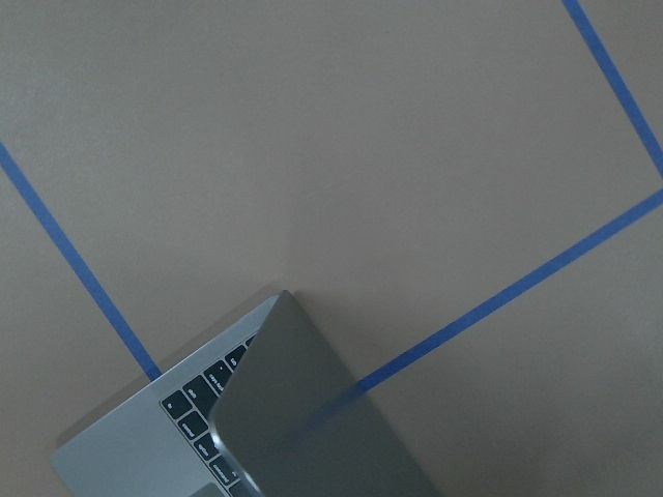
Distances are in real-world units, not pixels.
Please give distance of point (x=476, y=208) from point (x=24, y=398). Use a full sentence.
Point (x=24, y=398) lies at a distance from point (x=476, y=208) of about 36.6 cm.

What's the distance to point (x=213, y=136) from the camera position? Use a full sentence.
Point (x=213, y=136) is at a depth of 34.5 cm.

Guess how far point (x=24, y=398) is from the lens. Use a full sentence.
In this image, the depth of point (x=24, y=398) is roughly 35.9 cm.

distance from camera to point (x=476, y=208)? Use a full sentence.
The distance from the camera to point (x=476, y=208) comes out to 35.6 cm.

How far would I have to move to get from point (x=484, y=359) to point (x=213, y=136) in a straight line? Use a full sentence.
Point (x=484, y=359) and point (x=213, y=136) sit about 26.0 cm from each other.

Tell me the distance from the viewpoint to point (x=528, y=108). Use a full sentence.
In this image, the depth of point (x=528, y=108) is roughly 35.0 cm.

